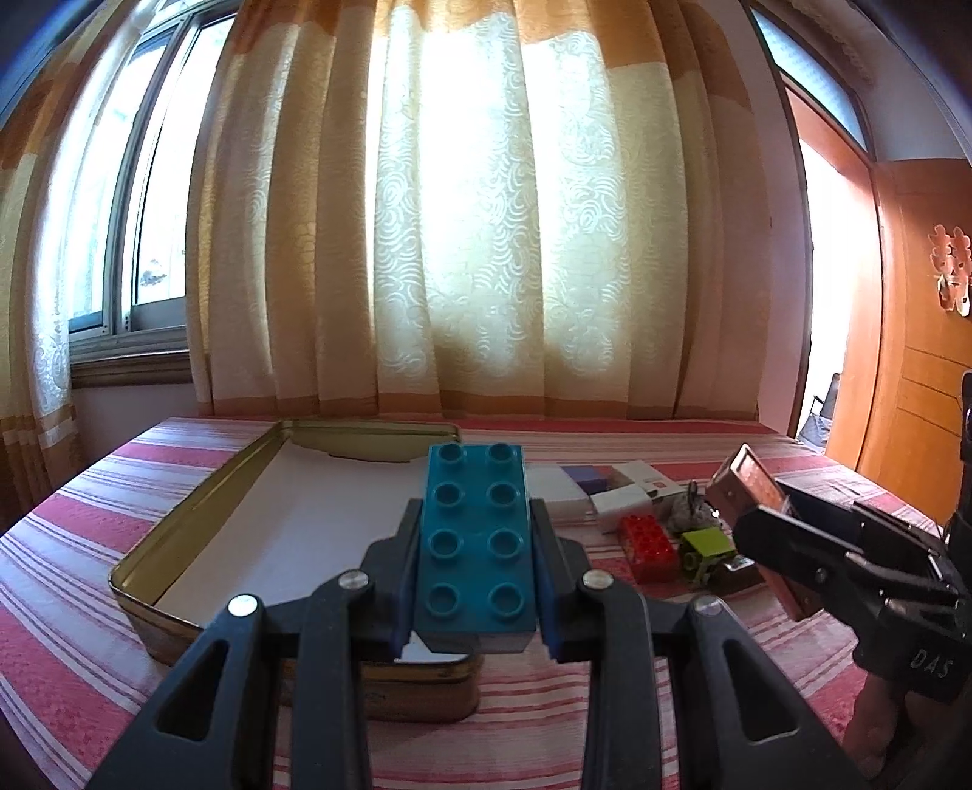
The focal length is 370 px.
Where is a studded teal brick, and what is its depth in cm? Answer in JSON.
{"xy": [474, 588], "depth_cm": 8.5}
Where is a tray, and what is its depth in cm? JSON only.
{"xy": [437, 690], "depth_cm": 11.4}
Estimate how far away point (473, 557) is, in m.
0.091
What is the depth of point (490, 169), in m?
0.440
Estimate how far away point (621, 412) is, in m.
0.596
